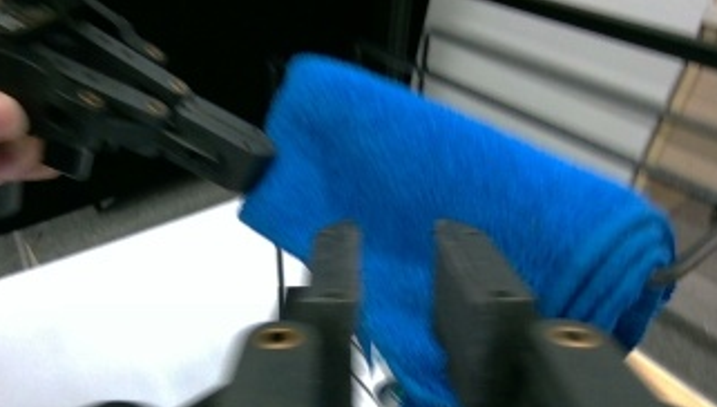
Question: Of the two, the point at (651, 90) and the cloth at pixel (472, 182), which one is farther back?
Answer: The point at (651, 90).

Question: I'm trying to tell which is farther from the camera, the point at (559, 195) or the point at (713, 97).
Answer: The point at (713, 97).

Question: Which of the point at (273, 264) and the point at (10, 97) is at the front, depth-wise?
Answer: The point at (10, 97).

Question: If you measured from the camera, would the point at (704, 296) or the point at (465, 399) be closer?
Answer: The point at (465, 399).

